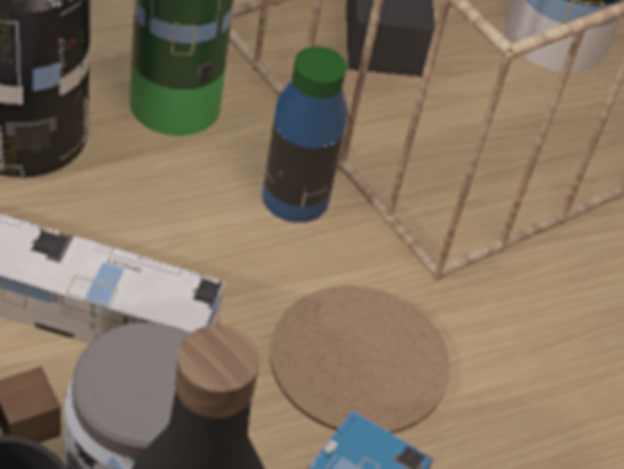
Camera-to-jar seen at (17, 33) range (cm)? ~78 centimeters
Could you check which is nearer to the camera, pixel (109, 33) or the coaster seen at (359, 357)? the coaster seen at (359, 357)
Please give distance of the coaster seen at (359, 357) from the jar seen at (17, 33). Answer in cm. ~26 centimeters
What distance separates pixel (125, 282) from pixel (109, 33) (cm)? ~25 centimeters
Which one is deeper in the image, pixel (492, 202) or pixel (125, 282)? pixel (492, 202)
